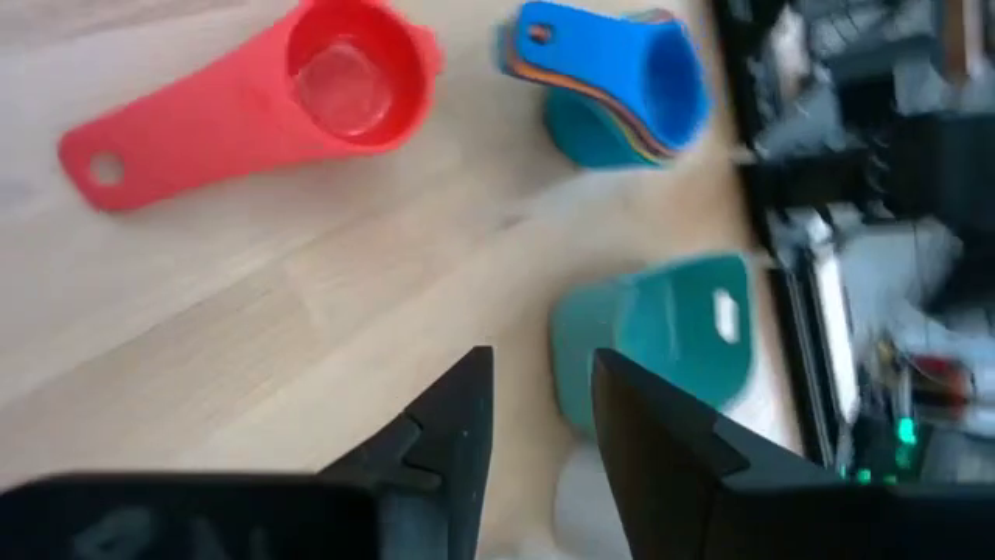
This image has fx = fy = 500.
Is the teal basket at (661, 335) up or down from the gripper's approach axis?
In gripper coordinates, pointing straight at the teal basket at (661, 335) requires the gripper to move down.
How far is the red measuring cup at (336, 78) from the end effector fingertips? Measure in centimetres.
The fingertips are 15.2 centimetres from the red measuring cup at (336, 78).
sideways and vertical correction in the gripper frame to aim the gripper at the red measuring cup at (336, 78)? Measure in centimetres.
To center the red measuring cup at (336, 78) on the tool axis, the gripper moves 7.4 centimetres to the left and 6.1 centimetres up.
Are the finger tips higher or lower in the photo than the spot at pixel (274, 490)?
The finger tips are higher in the photo.
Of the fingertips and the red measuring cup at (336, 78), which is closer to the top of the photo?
The red measuring cup at (336, 78) is closer to the top edge than the fingertips.
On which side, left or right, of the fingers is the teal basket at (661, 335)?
Going by the photo, right.
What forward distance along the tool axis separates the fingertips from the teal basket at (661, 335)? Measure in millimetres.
Around 241 millimetres to go.
